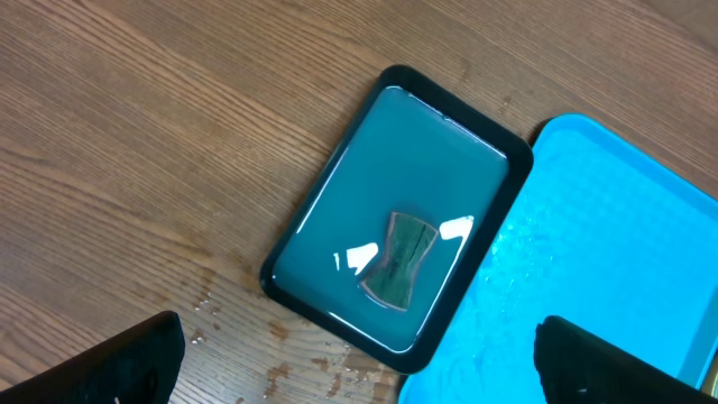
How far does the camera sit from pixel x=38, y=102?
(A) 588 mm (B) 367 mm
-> B
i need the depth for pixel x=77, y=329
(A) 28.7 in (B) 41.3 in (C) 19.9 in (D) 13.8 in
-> D
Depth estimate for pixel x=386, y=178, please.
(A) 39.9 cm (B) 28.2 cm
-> A
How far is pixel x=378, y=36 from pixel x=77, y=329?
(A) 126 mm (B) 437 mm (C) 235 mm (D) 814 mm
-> B
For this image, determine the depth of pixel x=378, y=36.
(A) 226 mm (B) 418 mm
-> B
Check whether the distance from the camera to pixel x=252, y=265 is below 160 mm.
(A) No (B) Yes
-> A
